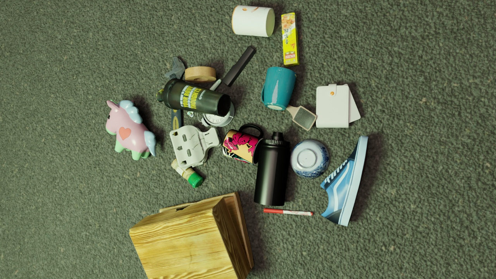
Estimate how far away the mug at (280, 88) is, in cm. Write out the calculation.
Edge pixels: (283, 67), (272, 109)
Physical size ~ 12.2 cm
Size in the image = sqrt((283 - 272)**2 + (109 - 67)**2) = 43 px
Focal length ~ 360 px
Depth = focal length * physical size / size in the image = 360 * 12.2 / 43 = 102.1 cm
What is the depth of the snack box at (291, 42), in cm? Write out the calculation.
Edge pixels: (288, 13), (291, 66)
Physical size ~ 15.3 cm
Size in the image = sqrt((291 - 288)**2 + (66 - 13)**2) = 53 px
Depth = focal length * physical size / size in the image = 360 * 15.3 / 53 = 103.9 cm
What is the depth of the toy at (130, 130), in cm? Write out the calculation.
Edge pixels: (111, 100), (138, 160)
Physical size ~ 21.4 cm
Size in the image = sqrt((138 - 111)**2 + (160 - 100)**2) = 66 px
Depth = focal length * physical size / size in the image = 360 * 21.4 / 66 = 116.7 cm
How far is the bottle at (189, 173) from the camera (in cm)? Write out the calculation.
Edge pixels: (174, 159), (200, 184)
Physical size ~ 11.5 cm
Size in the image = sqrt((200 - 174)**2 + (184 - 159)**2) = 36 px
Depth = focal length * physical size / size in the image = 360 * 11.5 / 36 = 115.0 cm
